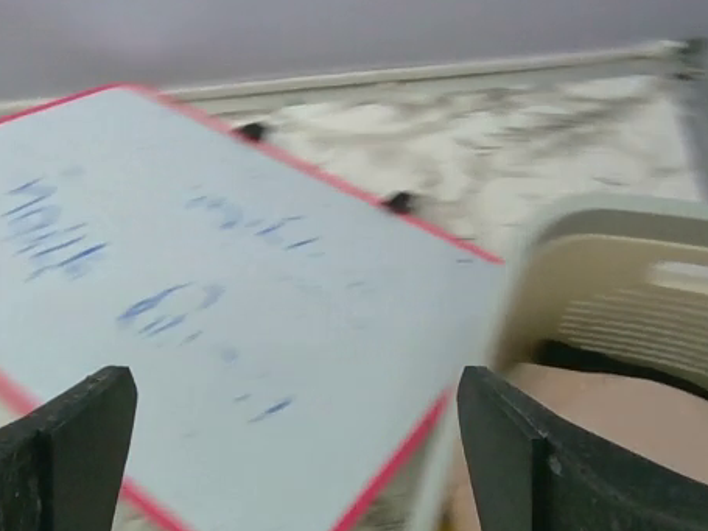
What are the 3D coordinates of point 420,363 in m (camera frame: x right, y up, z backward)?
(0.037, -0.055, -0.379)

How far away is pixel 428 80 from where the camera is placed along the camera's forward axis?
0.630 m

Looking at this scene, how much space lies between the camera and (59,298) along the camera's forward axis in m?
0.382

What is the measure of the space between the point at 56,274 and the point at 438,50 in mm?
401

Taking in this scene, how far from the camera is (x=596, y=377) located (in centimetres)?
40.2

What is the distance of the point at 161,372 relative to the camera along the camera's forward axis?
35.0 centimetres

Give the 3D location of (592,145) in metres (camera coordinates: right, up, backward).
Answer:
(0.199, 0.100, -0.579)

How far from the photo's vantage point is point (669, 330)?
0.401 m

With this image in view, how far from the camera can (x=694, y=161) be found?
56.4cm

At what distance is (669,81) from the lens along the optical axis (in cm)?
61.0

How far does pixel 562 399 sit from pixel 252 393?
18.3 cm

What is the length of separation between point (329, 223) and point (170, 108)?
0.662 ft

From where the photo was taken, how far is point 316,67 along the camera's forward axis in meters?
0.642

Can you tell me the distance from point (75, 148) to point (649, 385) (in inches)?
16.97

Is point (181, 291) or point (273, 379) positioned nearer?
point (273, 379)

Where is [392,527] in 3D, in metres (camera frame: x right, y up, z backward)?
(0.026, -0.176, -0.447)

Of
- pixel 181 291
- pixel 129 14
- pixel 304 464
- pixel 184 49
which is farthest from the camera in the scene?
pixel 184 49

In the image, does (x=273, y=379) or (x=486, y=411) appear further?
(x=273, y=379)

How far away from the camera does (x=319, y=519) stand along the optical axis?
292 mm

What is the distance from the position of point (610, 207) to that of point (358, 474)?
173 mm

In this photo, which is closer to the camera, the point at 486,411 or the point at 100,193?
the point at 486,411

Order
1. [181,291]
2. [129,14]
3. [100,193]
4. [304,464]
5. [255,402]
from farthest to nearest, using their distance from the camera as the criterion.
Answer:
[129,14] > [100,193] > [181,291] > [255,402] > [304,464]

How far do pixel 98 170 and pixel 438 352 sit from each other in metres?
0.285
